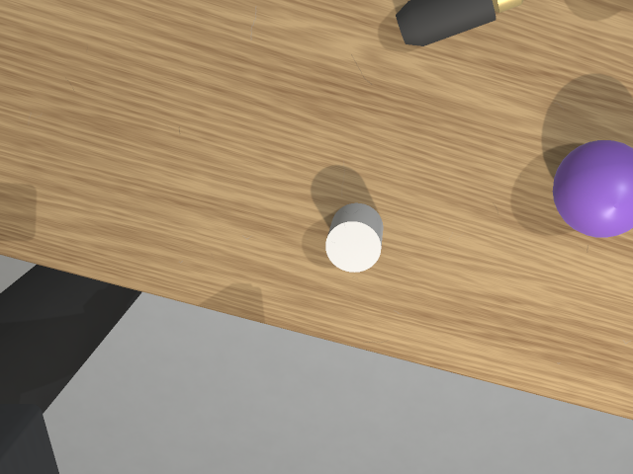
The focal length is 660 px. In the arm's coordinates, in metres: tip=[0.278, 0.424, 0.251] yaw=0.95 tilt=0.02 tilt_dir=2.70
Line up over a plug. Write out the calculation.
Plug: at (446, 18)
Going straight down, the gripper lands at: (388, 147)
Gap right in the picture ~ 0.025 m
Gap up in the picture ~ 0.060 m
Picture right, in the arm's axes = (cos(yaw), sin(yaw)) = (cos(0.95), sin(0.95)) = (0.582, 0.813)
Picture up, in the arm's axes = (-sin(yaw), cos(yaw)) = (-0.813, 0.582)
Move = gap right * picture right + gap up * picture up = 0.025 * (0.582, 0.813) + 0.060 * (-0.813, 0.582) = (-0.034, 0.055) m
New position = tip + move = (0.278, 0.424) + (-0.034, 0.055) = (0.244, 0.479) m
Length of the move = sqrt((-0.034)**2 + 0.055**2) = 0.065 m
Lined up before moving (within 0.02 m)? 0.065 >= 0.02, so no
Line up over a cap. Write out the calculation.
Cap: at (355, 238)
Going straight down, the gripper lands at: (388, 147)
Gap right in the picture ~ -0.015 m
Gap up in the picture ~ -0.035 m
Picture right, in the arm's axes = (cos(yaw), sin(yaw)) = (cos(0.95), sin(0.95)) = (0.582, 0.813)
Picture up, in the arm's axes = (-sin(yaw), cos(yaw)) = (-0.813, 0.582)
Move = gap right * picture right + gap up * picture up = -0.015 * (0.582, 0.813) + (-0.035) * (-0.813, 0.582) = (0.020, -0.033) m
New position = tip + move = (0.278, 0.424) + (0.020, -0.033) = (0.298, 0.391) m
Length of the move = sqrt(0.020**2 + (-0.033)**2) = 0.039 m
Lined up before moving (within 0.02 m)? 0.039 >= 0.02, so no
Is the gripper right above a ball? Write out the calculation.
Ball: at (603, 189)
Going straight down, the gripper lands at: (388, 147)
Gap right in the picture ~ 0.091 m
Gap up in the picture ~ -0.006 m
Picture right, in the arm's axes = (cos(yaw), sin(yaw)) = (cos(0.95), sin(0.95)) = (0.582, 0.813)
Picture up, in the arm's axes = (-sin(yaw), cos(yaw)) = (-0.813, 0.582)
Move = gap right * picture right + gap up * picture up = 0.091 * (0.582, 0.813) + (-0.006) * (-0.813, 0.582) = (0.058, 0.070) m
New position = tip + move = (0.278, 0.424) + (0.058, 0.070) = (0.336, 0.494) m
Length of the move = sqrt(0.058**2 + 0.070**2) = 0.091 m
Lined up (within 0.02 m)? 0.091 >= 0.02, so no
